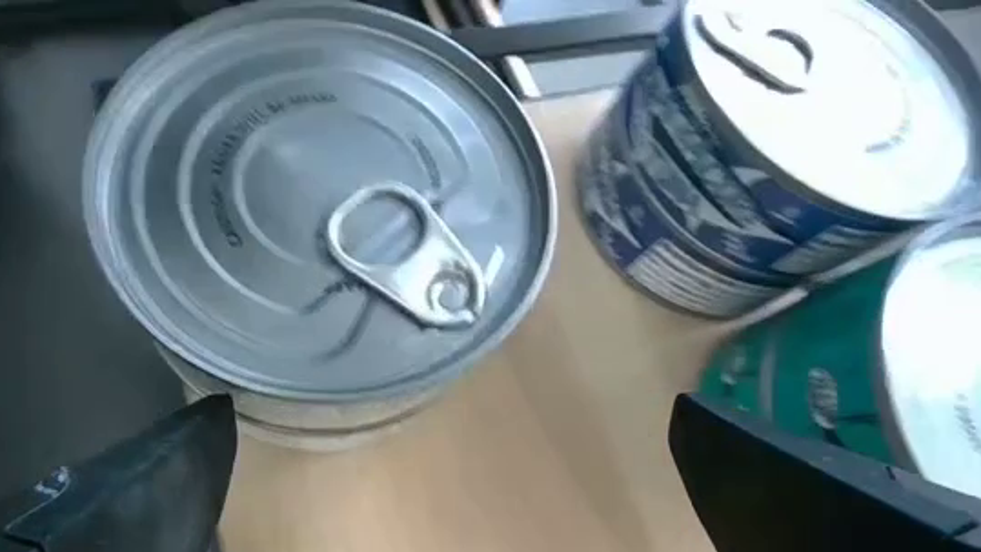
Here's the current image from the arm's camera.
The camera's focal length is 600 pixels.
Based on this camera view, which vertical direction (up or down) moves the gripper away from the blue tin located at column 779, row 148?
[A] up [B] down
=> B
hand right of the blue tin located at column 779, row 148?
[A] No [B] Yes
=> A
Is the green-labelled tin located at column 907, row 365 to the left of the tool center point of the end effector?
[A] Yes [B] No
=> B
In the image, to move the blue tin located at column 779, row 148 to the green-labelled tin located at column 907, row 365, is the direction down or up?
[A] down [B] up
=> A
